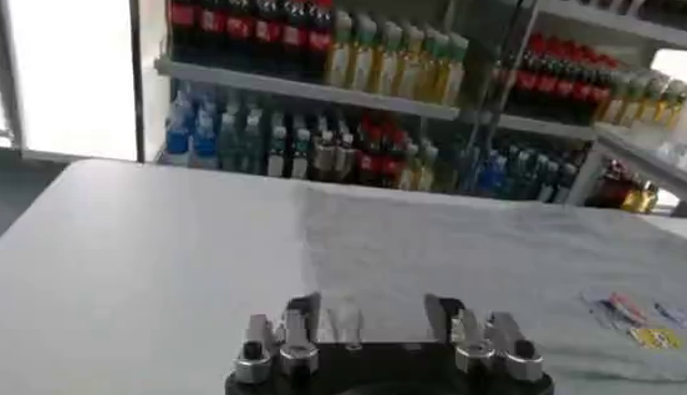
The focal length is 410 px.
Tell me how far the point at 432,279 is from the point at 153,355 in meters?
0.239

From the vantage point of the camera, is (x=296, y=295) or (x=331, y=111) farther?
(x=331, y=111)

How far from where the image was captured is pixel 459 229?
47.4 cm

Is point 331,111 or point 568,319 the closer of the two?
point 568,319

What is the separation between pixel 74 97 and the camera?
1.671m

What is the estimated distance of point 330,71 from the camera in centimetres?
118.5

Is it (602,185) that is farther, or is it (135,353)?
(602,185)

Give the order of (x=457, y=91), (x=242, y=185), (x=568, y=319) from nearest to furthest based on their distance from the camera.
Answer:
(x=568, y=319)
(x=242, y=185)
(x=457, y=91)

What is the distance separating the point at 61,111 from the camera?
66.47 inches

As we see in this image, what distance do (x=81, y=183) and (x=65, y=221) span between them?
6.6cm

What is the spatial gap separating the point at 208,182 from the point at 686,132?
117.3cm

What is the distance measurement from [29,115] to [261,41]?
1198 millimetres

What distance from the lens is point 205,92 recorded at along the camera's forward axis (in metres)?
1.344

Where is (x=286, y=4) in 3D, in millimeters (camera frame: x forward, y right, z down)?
(1101, -150, -513)

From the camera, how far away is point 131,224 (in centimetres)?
36.7

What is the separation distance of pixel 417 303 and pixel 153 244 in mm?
230

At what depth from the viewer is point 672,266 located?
0.498m

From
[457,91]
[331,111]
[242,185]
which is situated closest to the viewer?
[242,185]

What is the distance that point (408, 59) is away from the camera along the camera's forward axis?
47.19 inches

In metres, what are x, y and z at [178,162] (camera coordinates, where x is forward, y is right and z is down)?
(1.214, -0.483, -0.102)

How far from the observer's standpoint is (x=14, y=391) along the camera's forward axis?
22.3 cm

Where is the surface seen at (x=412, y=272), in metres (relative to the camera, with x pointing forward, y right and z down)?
(0.385, 0.065, 0.070)

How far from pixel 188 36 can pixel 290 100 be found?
0.377m
